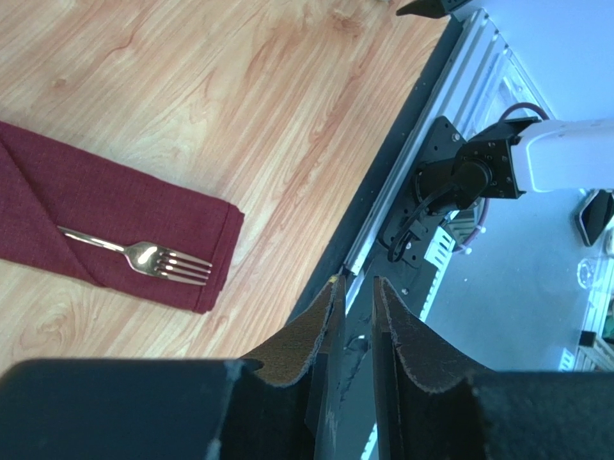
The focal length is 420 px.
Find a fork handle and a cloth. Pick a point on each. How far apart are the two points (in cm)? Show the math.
Fork handle: pixel (71, 234), depth ≈ 28.6 cm
Cloth: pixel (29, 184), depth ≈ 27.3 cm
Difference in the image plane ≈ 3.9 cm
Depth difference = 28.6 − 27.3 = 1.3 cm
Distance = √(difference in the image plane² + depth difference²) = √(3.9² + 1.3²) = 4.1 cm
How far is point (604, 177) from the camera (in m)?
0.349
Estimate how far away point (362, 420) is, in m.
0.450
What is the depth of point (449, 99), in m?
0.567
